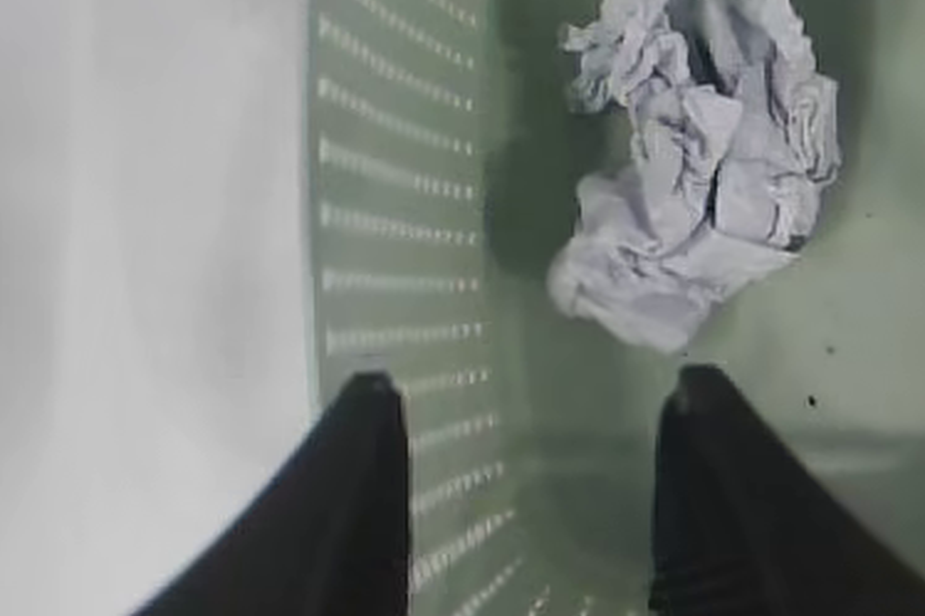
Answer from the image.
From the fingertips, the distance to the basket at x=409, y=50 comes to 14.4 cm.
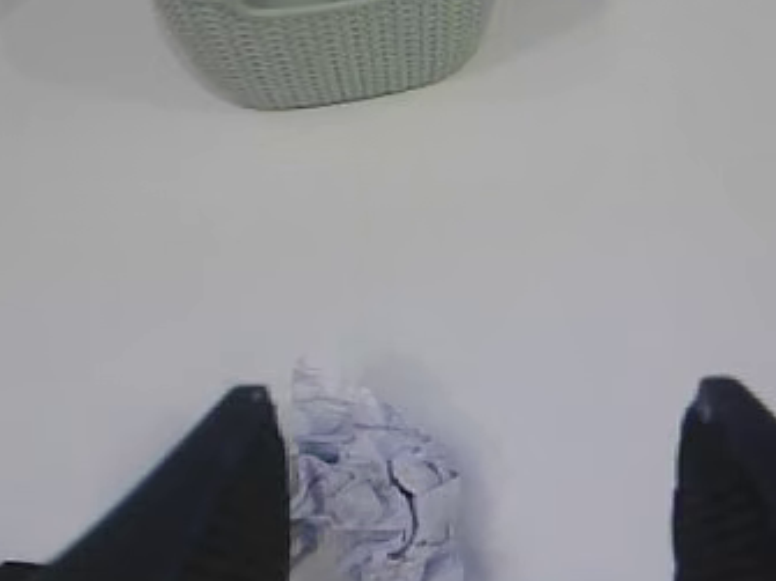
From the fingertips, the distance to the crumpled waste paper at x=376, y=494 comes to 25.8 cm.
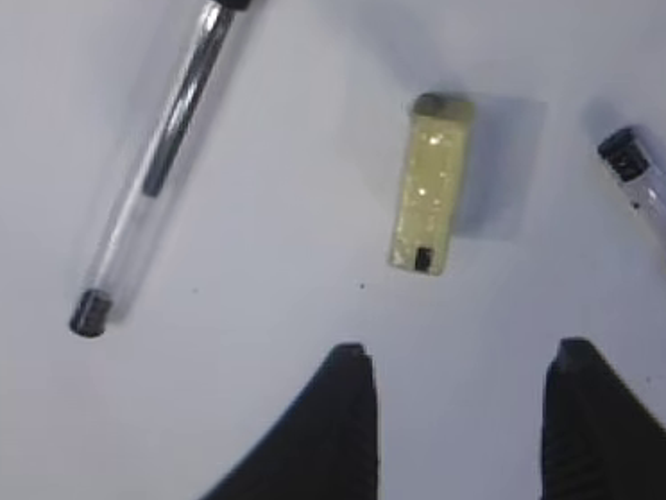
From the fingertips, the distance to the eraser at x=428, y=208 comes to 5.4 cm.
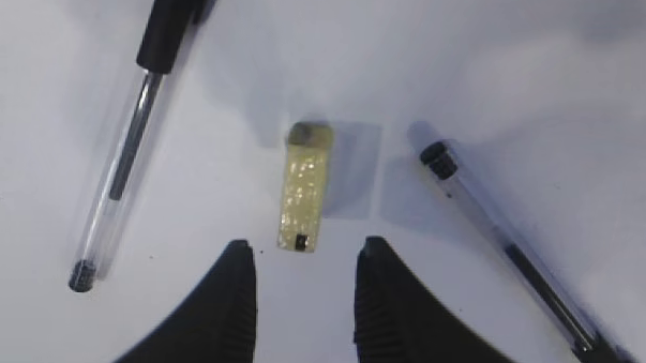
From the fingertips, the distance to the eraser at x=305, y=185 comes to 2.7 cm.
